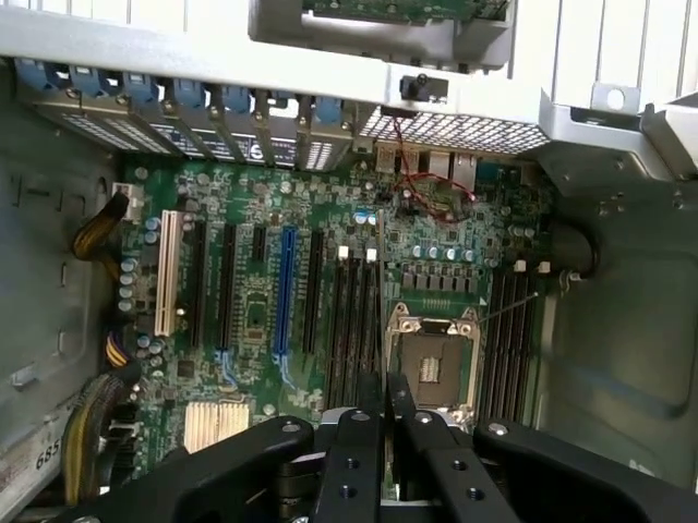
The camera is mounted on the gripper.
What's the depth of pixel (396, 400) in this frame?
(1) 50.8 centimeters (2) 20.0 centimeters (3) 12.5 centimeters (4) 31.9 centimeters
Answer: (3)
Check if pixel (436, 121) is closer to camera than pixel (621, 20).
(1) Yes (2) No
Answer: (1)
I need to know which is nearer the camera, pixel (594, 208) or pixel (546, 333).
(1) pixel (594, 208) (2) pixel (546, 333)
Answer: (1)
